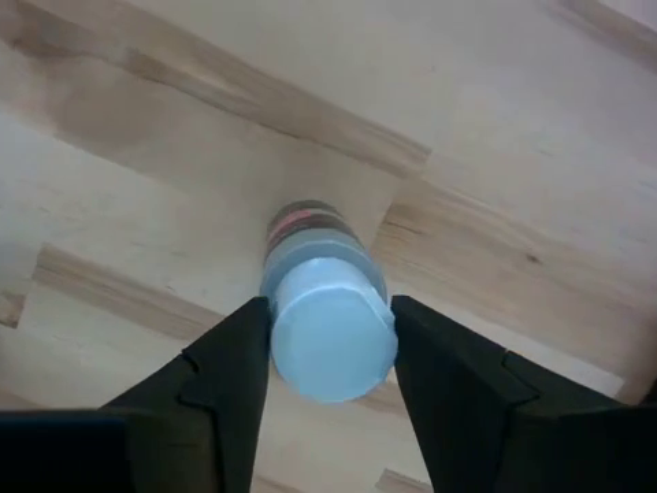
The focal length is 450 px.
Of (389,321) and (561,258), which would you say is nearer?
(389,321)

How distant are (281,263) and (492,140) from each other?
0.113 m

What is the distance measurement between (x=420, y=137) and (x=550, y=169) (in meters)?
0.055

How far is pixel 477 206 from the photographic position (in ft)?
0.619

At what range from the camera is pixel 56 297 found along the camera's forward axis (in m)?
0.186

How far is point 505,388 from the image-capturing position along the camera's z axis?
6.4 centimetres

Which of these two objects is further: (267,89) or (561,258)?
(561,258)

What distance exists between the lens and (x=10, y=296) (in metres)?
0.184

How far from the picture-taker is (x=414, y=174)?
0.184 meters

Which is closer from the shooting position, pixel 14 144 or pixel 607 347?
pixel 14 144

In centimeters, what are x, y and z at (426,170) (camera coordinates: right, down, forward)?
(3.9, -3.1, 18.4)

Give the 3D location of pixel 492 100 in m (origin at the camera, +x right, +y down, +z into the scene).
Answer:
(0.064, -0.057, 0.179)

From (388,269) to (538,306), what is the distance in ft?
0.227

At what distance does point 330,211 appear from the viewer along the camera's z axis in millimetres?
169

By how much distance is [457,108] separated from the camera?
17.9 centimetres

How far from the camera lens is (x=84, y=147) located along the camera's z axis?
0.172 metres

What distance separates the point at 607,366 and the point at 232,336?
0.647 ft
